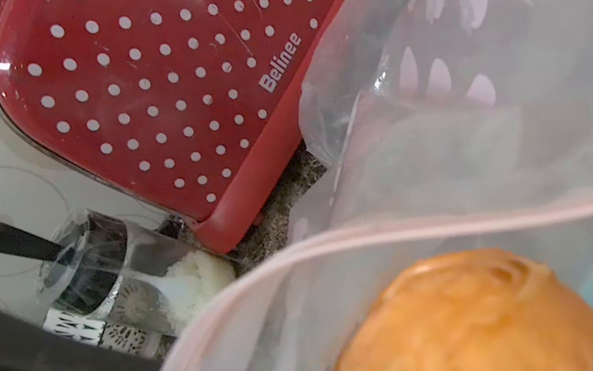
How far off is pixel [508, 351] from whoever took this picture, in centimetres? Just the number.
6.3
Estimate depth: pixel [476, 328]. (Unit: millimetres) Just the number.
66
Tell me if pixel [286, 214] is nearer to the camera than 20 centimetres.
nope
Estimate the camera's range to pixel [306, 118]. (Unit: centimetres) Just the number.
35.1
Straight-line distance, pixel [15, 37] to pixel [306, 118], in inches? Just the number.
6.2
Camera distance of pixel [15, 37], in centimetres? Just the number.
33.2
